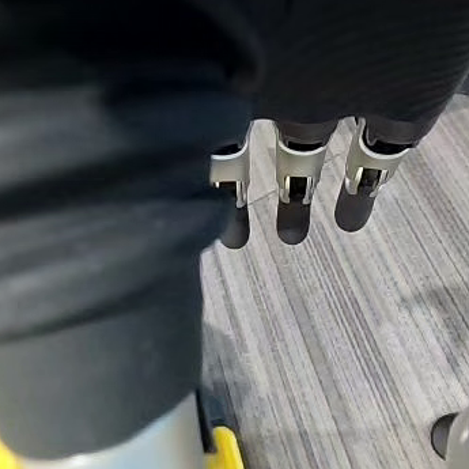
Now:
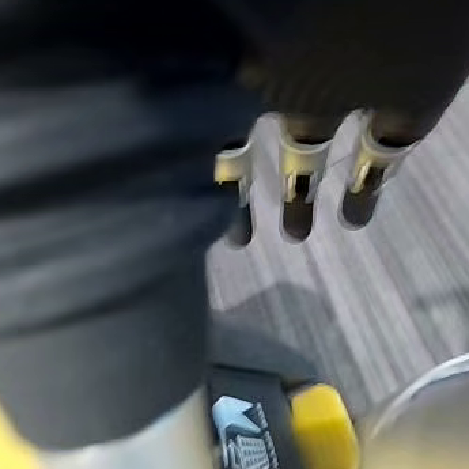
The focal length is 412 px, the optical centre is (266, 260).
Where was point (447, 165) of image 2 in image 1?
hidden
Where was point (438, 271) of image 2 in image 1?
[334, 312]
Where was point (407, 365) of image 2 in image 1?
[302, 398]
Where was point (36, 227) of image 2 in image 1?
on the gripper
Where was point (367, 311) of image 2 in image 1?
[272, 347]
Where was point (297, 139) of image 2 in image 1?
on the gripper
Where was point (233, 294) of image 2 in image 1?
hidden
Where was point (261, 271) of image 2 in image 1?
hidden
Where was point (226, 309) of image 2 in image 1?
hidden
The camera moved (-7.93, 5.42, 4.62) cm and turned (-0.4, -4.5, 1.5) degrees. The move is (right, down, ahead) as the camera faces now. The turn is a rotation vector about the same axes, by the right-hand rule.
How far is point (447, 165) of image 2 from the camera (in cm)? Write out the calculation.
Match in image 1: hidden, so can't triangulate
Depth: about 57.7 cm
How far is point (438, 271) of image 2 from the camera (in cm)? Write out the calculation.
Match in image 1: (334, 312)
Lens distortion: small
Without the rotation = (334, 312) rotated by (0.4, 4.5, -1.5) degrees = (369, 308)
Shift in x = 369 - 438 = -69 px
Pixels from centre = 369 - 266 = 103 px
Depth = (focal length * move right - pixels from centre * move ahead) / shift = (412 * (-7.93) - 103 * 4.62) / (-69) = (-3267.16 - 475.86) / (-69) = -3743.02 / (-69) = 54.2 cm
